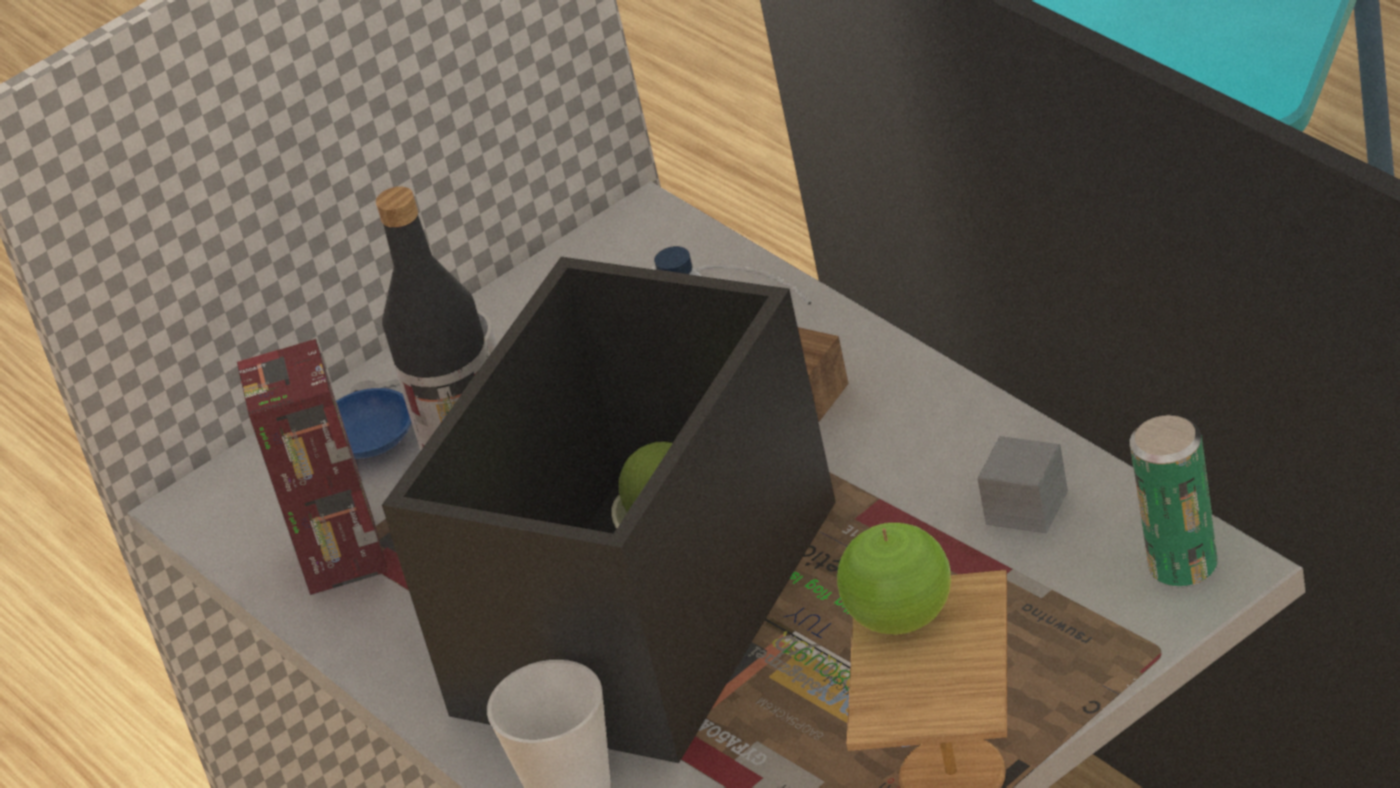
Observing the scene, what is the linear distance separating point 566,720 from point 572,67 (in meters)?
0.713

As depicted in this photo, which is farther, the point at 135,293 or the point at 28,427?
the point at 28,427

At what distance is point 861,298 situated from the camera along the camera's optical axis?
3543 mm

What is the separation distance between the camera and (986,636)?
8.715 ft

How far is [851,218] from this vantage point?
3474 mm

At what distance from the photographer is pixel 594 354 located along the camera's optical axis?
298.1 centimetres

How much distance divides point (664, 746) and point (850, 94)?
789mm

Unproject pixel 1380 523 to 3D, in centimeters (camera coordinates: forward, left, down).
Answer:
(303.0, -55.2, 10.5)

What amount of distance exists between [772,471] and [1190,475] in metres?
0.325

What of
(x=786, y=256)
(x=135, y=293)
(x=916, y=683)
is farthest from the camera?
(x=786, y=256)

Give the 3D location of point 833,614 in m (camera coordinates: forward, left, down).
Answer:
(2.890, -0.103, 0.171)

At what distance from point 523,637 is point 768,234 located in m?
1.698

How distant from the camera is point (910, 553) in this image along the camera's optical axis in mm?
2633

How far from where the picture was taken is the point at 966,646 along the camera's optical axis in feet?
8.701

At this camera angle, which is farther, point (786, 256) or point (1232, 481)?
point (786, 256)

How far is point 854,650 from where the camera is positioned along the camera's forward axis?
105.13 inches

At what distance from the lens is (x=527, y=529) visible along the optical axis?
2693 mm
